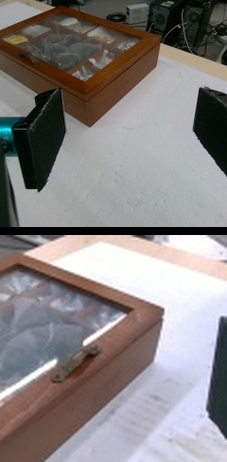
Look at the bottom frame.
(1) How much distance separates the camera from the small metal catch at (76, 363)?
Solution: 35.3 cm
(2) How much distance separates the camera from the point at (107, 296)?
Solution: 46.6 cm
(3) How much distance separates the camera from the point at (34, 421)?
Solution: 30.7 cm
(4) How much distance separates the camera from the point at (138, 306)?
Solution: 45.2 cm
